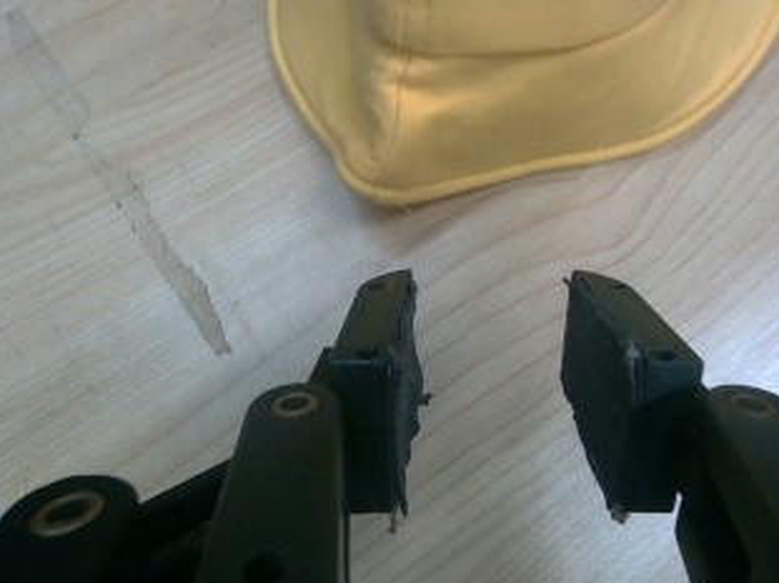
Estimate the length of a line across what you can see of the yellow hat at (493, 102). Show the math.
Actual span ≈ 13.2 cm
Endpoints: (296, 102), (722, 102)
Span in pixels = 722 - 296 = 426 px
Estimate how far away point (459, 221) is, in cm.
17.0
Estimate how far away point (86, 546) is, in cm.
5.3
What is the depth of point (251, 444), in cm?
6.5
